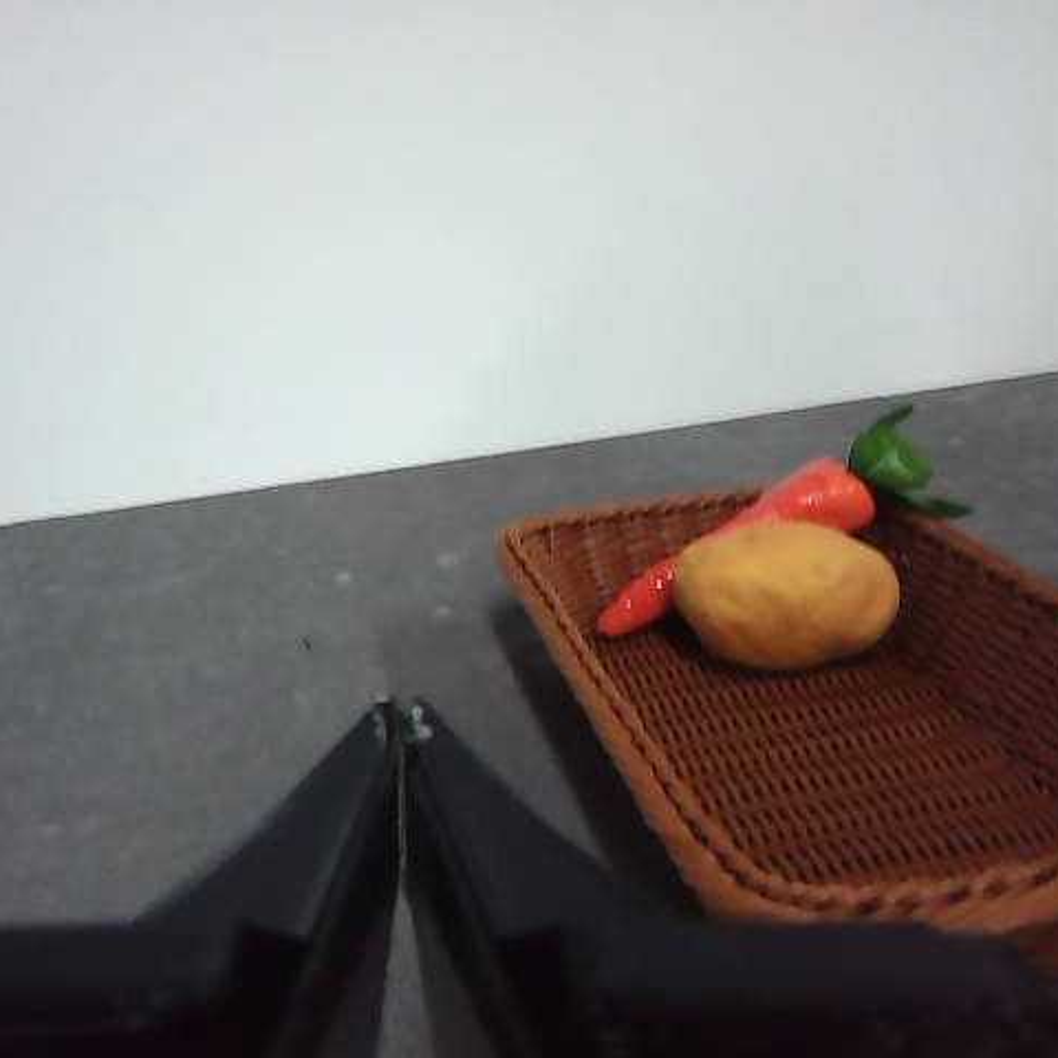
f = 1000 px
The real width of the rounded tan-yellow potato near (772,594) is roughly 6 cm.
